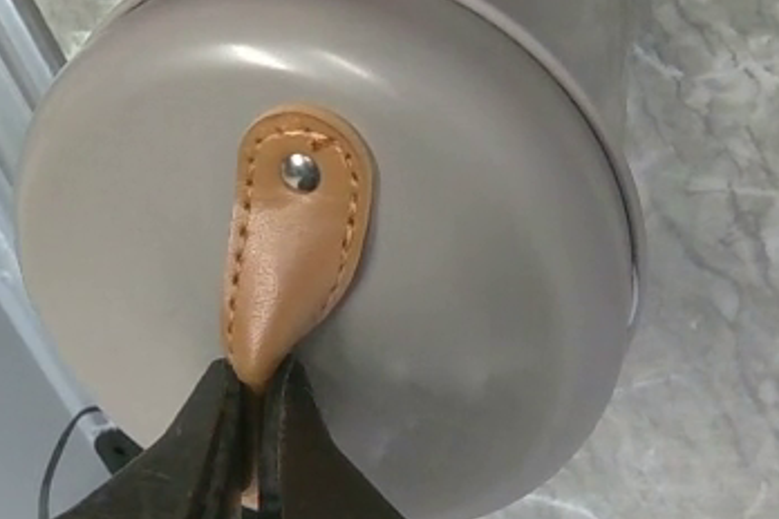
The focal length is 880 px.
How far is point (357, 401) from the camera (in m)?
0.145
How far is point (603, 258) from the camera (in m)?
0.127
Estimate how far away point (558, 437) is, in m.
0.140
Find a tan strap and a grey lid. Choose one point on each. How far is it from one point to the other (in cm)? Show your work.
Tan strap: at (305, 164), depth ≈ 12.3 cm
Grey lid: at (464, 365), depth ≈ 13.6 cm
Gap in the image plane ≈ 3.9 cm
Depth gap = 13.6 − 12.3 = 1.3 cm
Distance = √(gap in the image plane² + depth gap²) = √(3.9² + 1.3²) = 4.1 cm
